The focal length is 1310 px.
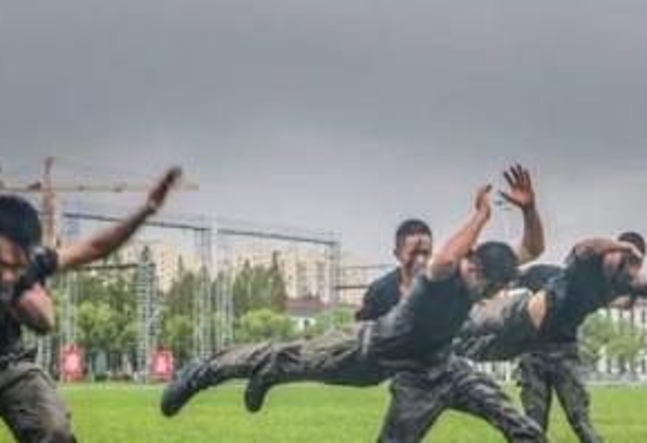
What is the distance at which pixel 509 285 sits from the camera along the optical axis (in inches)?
422

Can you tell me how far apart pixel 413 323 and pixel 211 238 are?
4514 centimetres

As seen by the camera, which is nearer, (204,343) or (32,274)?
(32,274)

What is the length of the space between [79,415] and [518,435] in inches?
949

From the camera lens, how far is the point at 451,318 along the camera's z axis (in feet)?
33.3

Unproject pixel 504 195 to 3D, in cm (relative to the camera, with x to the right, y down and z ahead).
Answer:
(134, -19, 962)

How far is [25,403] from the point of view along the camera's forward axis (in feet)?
28.9

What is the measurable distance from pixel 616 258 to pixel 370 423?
655 inches

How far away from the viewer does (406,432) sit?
10308 millimetres

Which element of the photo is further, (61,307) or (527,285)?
(61,307)

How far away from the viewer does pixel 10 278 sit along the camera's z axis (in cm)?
720

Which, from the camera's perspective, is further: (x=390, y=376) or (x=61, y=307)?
(x=61, y=307)

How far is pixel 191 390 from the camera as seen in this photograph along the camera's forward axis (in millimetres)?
11324

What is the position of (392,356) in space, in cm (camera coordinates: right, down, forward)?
(56, 109, 1044)

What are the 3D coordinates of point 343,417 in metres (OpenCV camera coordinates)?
(0.48, 4.68, 31.01)

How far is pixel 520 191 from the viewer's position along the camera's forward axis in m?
9.72

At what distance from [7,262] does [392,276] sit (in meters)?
4.89

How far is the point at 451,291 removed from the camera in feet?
33.0

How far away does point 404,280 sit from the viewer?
1122 centimetres

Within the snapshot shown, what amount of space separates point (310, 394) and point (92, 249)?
1743 inches

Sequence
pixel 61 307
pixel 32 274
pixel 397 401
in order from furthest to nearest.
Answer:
pixel 61 307 → pixel 397 401 → pixel 32 274

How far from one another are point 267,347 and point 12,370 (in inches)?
114

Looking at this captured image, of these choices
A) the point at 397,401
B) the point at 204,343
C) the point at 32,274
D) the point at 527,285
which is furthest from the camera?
the point at 204,343
